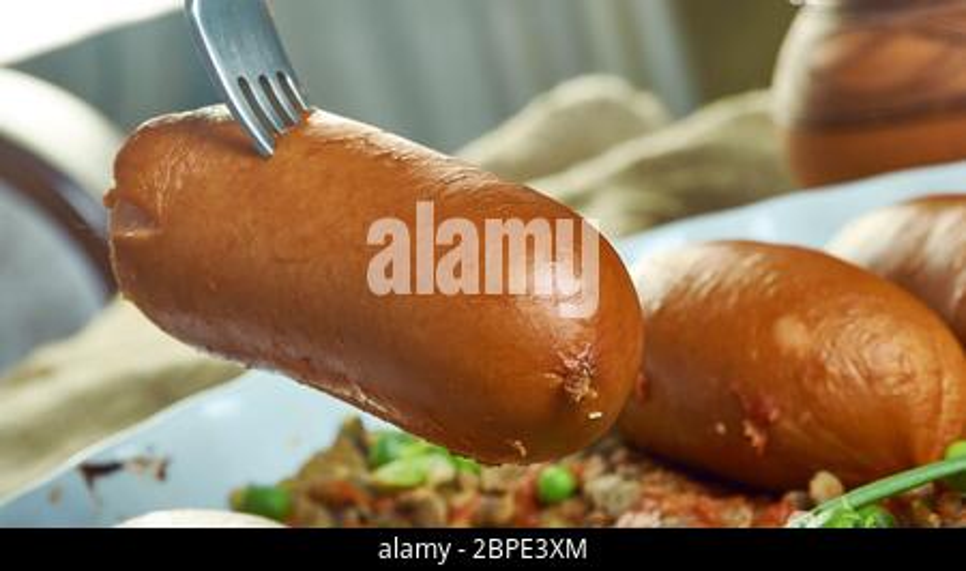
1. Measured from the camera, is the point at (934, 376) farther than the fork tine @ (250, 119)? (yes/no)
Yes
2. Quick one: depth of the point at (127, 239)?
46.2 cm
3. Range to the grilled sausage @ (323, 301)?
44.3 cm
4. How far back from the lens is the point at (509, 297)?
43.1 cm
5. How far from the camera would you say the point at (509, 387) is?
43.2 cm
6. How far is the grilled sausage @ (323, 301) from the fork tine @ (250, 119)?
3.8 cm
